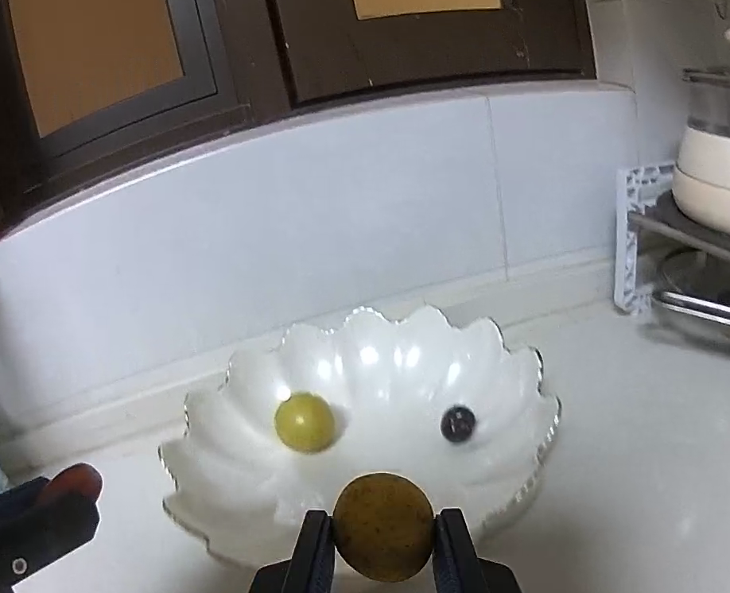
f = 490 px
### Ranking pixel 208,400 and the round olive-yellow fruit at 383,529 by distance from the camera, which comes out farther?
pixel 208,400

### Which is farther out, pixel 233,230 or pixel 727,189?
pixel 233,230

